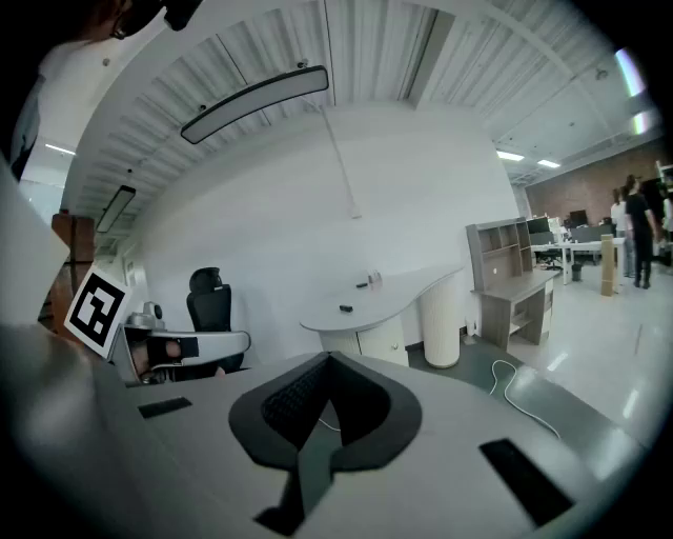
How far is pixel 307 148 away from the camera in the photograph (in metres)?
1.226

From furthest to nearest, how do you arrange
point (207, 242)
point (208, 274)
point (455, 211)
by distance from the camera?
point (207, 242) → point (455, 211) → point (208, 274)

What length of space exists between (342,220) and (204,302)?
1.205 metres

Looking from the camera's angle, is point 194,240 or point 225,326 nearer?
point 225,326

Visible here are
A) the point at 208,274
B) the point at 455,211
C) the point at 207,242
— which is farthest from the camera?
the point at 207,242

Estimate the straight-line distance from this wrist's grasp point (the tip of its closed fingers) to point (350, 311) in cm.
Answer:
53.5

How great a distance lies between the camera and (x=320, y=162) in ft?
4.032

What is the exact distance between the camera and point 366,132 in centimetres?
117.6

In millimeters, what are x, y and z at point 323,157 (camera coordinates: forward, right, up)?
(1223, -88, 1019)

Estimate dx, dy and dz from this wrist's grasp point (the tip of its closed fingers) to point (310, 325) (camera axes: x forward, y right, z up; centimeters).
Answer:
(46.0, -7.7, -14.5)

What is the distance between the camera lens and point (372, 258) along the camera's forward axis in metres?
1.250

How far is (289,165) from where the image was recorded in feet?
4.095

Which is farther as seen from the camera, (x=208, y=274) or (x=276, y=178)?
(x=276, y=178)

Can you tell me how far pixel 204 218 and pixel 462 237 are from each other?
252.0 centimetres

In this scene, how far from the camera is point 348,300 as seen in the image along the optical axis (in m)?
0.832

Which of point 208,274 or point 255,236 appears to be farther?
point 255,236

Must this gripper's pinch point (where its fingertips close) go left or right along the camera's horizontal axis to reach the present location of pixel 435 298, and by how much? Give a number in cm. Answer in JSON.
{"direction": "right", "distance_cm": 69.6}

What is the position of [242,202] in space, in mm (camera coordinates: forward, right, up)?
(1300, -854, 655)

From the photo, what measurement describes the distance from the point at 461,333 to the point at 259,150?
2667 millimetres

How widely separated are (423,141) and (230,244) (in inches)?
82.26

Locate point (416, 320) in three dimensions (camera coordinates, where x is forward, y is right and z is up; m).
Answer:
(1.272, 0.738, -0.425)

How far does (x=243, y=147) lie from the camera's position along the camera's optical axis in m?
1.265

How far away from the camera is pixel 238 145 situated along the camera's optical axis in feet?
4.157

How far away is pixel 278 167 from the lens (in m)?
1.256

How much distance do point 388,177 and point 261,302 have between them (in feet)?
5.148

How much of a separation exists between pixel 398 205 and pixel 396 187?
0.162m

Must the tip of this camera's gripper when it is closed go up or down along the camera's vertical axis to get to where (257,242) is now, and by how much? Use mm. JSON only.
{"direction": "up", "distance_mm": 316}
